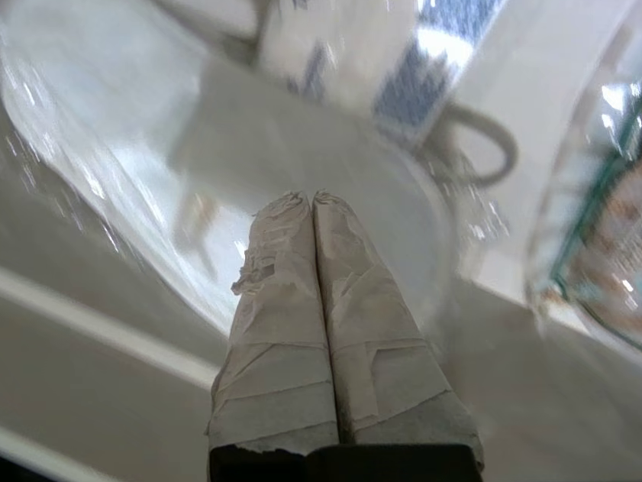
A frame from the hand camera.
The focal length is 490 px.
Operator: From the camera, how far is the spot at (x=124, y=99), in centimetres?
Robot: 23.2
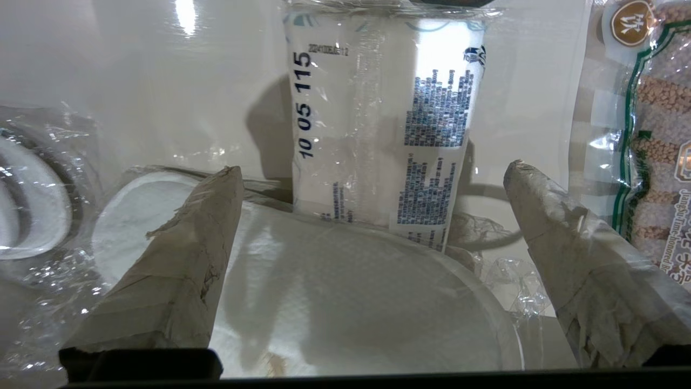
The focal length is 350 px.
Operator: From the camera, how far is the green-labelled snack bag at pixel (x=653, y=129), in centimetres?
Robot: 17.3
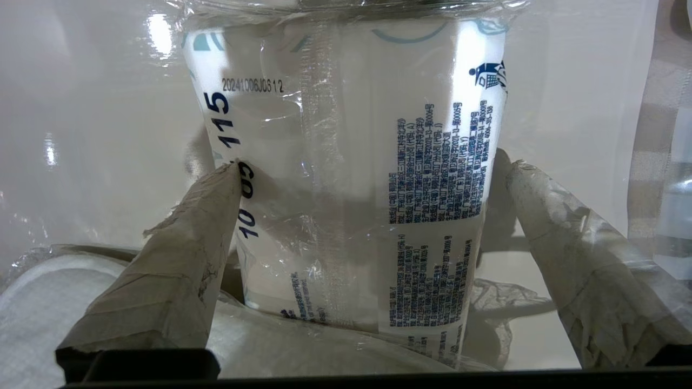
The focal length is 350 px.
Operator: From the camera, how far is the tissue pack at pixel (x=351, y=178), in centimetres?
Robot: 10.3
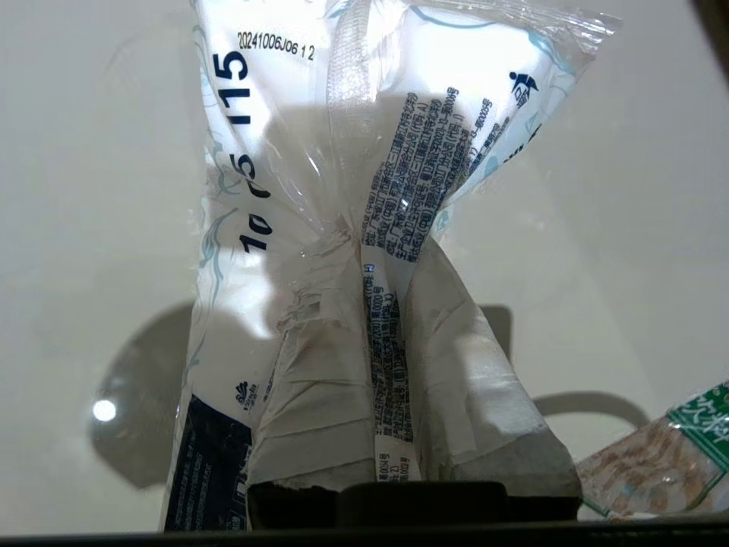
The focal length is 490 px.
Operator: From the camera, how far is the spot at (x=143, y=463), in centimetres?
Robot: 17.8
